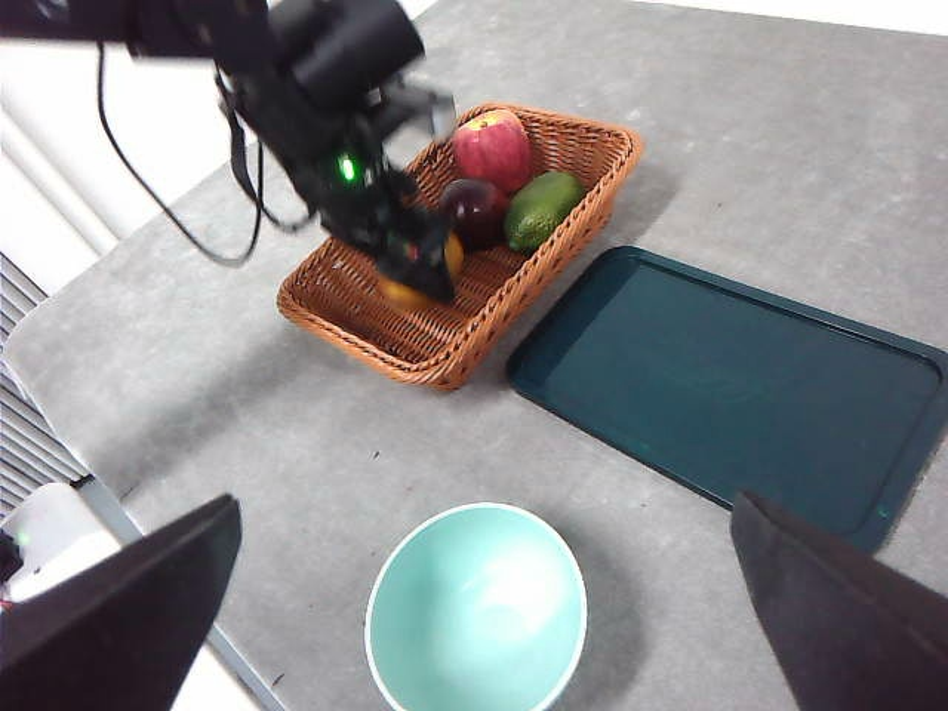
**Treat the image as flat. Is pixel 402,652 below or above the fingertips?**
Below

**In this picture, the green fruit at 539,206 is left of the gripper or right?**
right

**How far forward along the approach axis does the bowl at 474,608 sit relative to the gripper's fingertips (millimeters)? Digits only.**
218

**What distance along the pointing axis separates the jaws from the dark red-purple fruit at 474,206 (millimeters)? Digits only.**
446

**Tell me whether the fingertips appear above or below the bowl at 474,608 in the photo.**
Above

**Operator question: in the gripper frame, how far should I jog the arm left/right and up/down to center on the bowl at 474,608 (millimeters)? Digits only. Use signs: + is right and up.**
(-7, -218)

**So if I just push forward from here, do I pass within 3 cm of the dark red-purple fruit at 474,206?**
Yep

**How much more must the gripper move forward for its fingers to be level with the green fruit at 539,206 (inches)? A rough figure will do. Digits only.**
17

